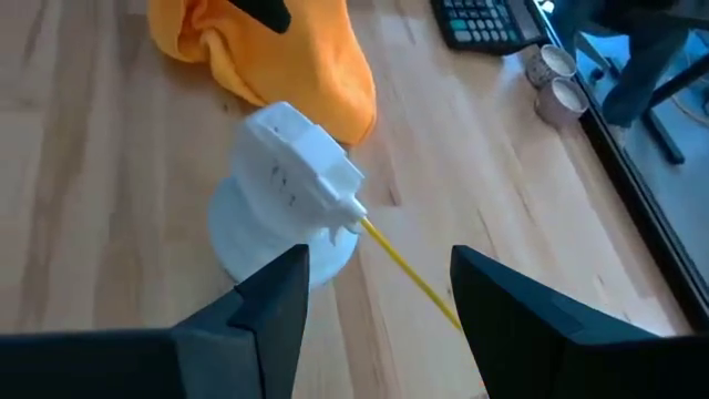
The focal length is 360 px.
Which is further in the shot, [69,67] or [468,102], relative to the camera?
[468,102]

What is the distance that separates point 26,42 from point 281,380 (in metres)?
0.42

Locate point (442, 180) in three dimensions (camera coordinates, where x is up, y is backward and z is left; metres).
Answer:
(0.021, -0.398, -0.098)

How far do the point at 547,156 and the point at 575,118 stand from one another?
0.07 metres

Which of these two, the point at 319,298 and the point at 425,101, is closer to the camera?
the point at 319,298

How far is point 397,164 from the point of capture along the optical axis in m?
0.39

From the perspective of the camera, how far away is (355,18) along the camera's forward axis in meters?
0.47

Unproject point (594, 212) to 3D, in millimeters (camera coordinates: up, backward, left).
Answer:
(-16, -448, -301)

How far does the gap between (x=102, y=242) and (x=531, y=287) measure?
30.7cm

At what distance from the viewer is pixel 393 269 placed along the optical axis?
13.18 inches

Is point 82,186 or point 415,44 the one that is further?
point 415,44

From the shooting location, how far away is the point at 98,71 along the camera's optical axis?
1.105ft

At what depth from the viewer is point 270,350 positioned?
0.232 feet

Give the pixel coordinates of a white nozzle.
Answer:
(297, 166)

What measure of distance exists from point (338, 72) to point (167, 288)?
0.23 meters

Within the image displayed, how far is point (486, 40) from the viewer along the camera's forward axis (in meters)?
0.50

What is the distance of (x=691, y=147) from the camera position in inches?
85.91

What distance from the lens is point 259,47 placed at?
34.4 cm
